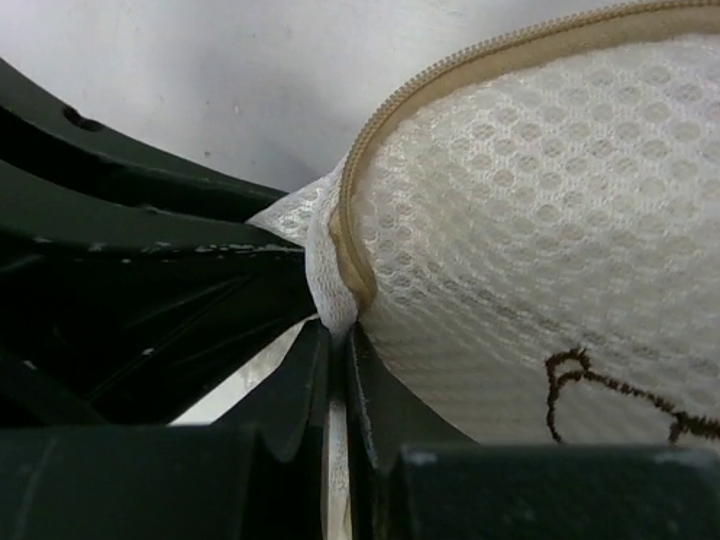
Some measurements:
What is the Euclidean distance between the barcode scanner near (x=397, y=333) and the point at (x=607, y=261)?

I don't see any barcode scanner in this image.

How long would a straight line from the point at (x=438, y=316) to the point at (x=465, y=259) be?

That's roughly 15 mm.

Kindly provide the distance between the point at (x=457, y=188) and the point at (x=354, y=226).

approx 24 mm

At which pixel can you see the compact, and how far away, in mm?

I don't see the compact anywhere in the frame.

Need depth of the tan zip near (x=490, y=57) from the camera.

Looks like 106 mm.

